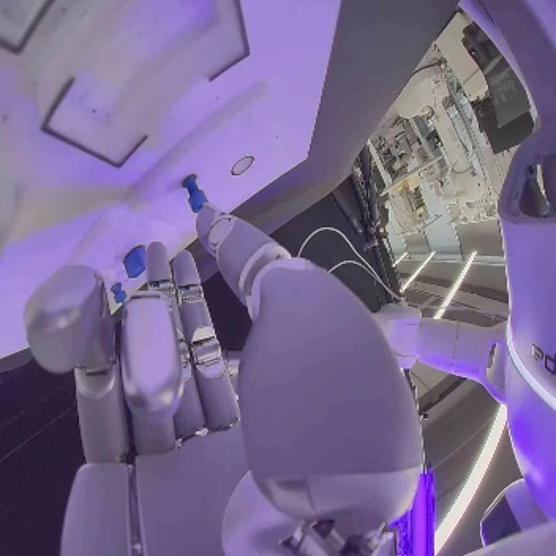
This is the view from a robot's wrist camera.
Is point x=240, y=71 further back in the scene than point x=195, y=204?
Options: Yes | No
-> No
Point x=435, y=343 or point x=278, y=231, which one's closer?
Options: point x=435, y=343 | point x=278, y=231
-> point x=435, y=343
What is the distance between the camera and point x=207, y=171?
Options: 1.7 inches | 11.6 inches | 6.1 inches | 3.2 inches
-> 6.1 inches
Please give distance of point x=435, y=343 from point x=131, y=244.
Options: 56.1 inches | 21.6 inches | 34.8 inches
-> 21.6 inches
